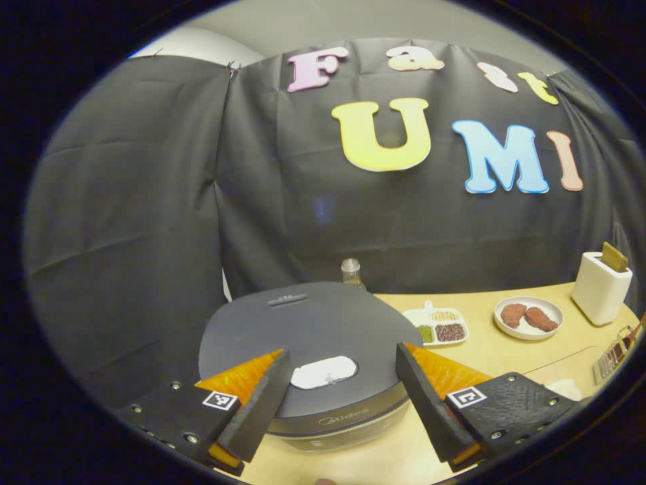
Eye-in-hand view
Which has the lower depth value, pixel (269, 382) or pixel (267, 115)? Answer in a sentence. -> It looks like pixel (269, 382) is nearer.
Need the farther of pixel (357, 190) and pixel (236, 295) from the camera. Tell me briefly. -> Pixel (236, 295), by depth.
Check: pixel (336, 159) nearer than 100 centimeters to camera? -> Yes.
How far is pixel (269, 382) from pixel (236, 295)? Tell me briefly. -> Just about 88.4 centimeters.
